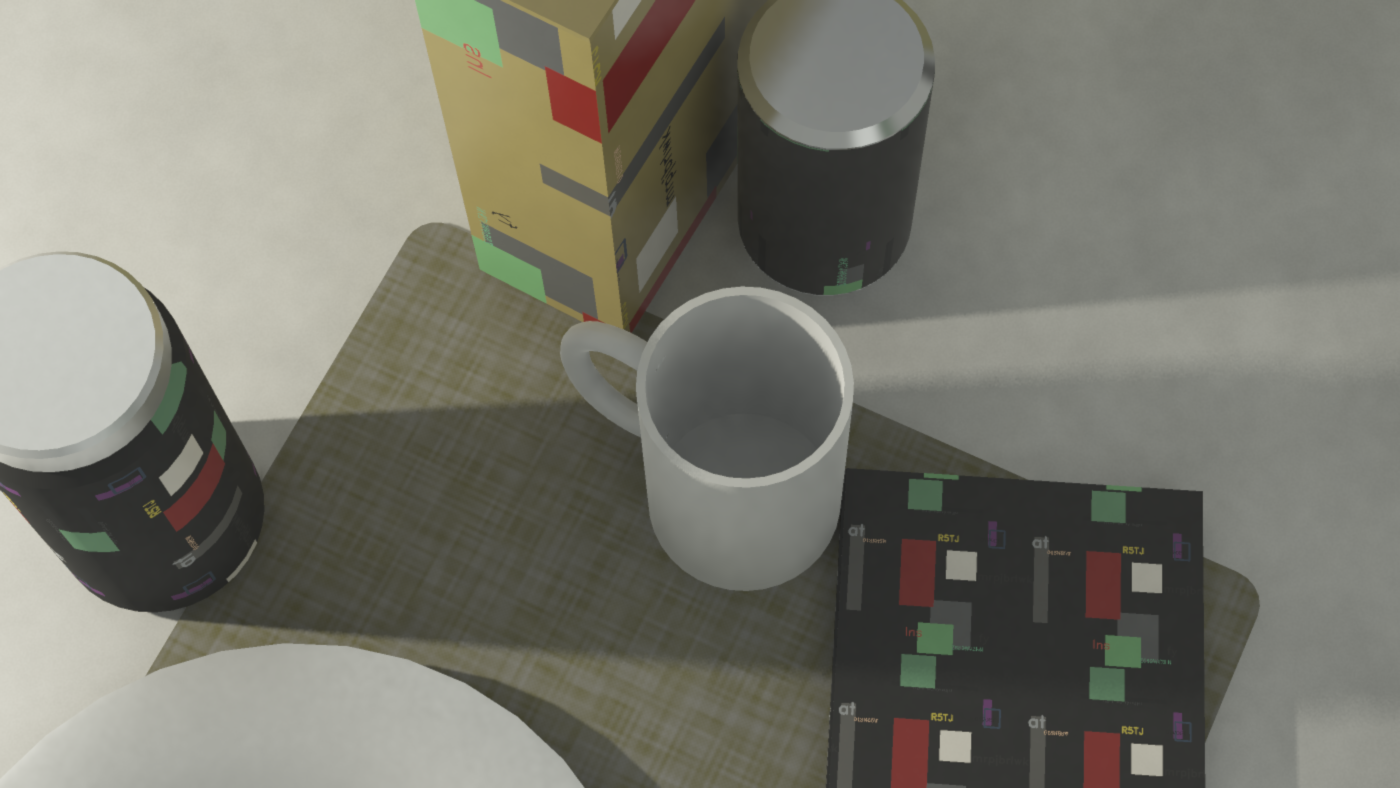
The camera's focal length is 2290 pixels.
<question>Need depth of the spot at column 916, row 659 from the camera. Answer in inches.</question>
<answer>31.3 inches</answer>
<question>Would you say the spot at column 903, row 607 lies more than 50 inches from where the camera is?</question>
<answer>no</answer>
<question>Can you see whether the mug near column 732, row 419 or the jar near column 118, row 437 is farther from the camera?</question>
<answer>the mug</answer>
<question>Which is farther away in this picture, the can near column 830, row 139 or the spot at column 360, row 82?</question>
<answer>the spot at column 360, row 82</answer>
